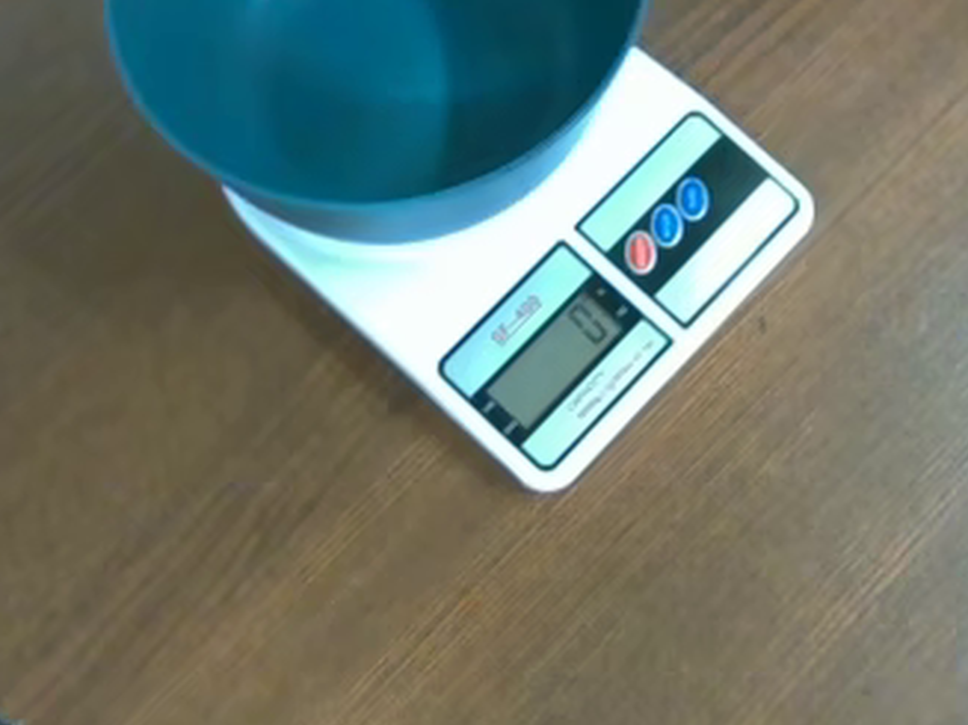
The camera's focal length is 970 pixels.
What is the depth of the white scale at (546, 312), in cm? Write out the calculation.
True size ≈ 15.3 cm
Opposite edges: (387, 354), (657, 64)
Size in the image = sqrt((657 - 387)^2 + (354 - 64)^2) = 396 px
Depth = focal length * true size / size in the image = 970 * 15.3 / 396 = 37.5 cm
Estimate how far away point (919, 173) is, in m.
0.375
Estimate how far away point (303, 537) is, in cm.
35.4
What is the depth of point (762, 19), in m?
0.396
